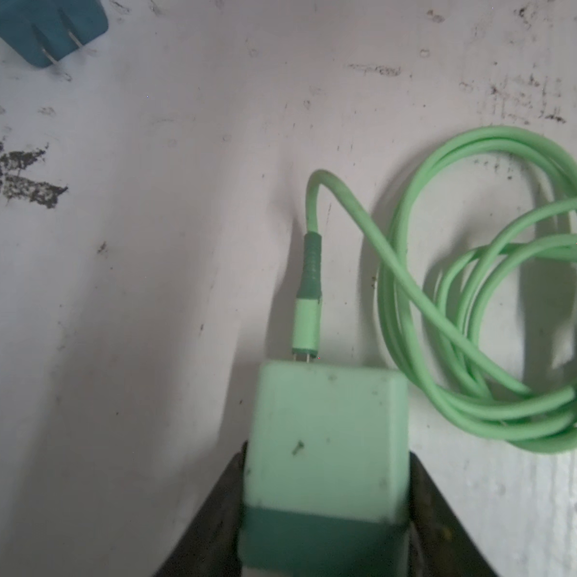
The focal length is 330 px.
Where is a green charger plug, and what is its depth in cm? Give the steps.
Position in the image: (329, 424)
Opposite edges: (244, 467), (409, 472)
Size in the image = √((409 - 244)² + (472 - 467)²) = 165 px
Real size ≈ 4.0 cm
Distance = focal length · real size / size in the image = 330 · 4.0 / 165 = 8.0 cm
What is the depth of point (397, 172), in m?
0.122
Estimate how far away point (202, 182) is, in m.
0.130
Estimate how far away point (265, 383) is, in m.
0.085
